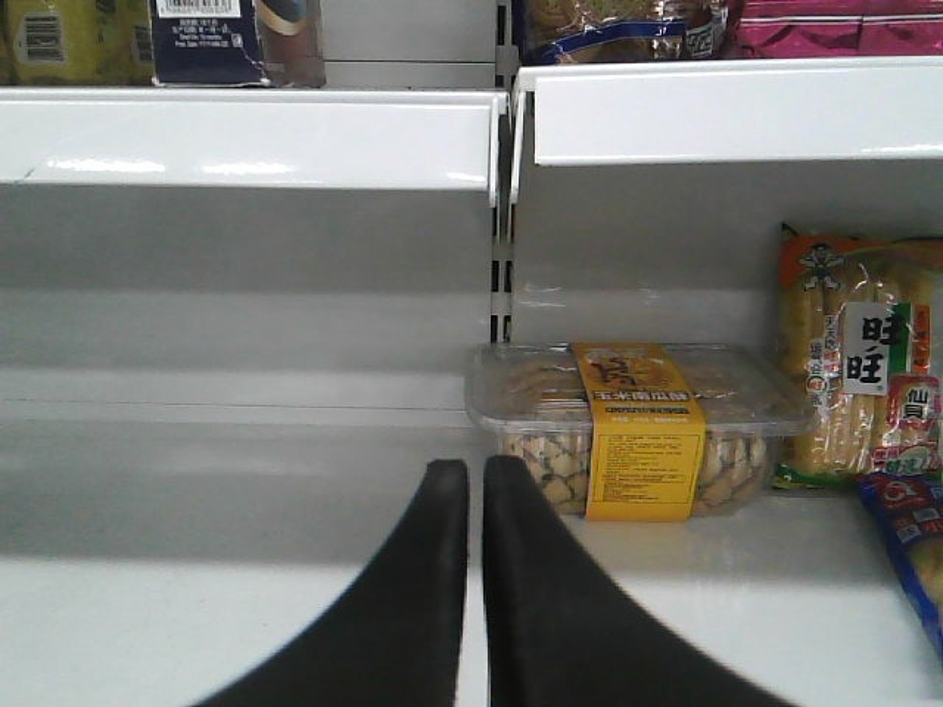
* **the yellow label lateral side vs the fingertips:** right
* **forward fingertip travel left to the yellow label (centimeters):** 32.7
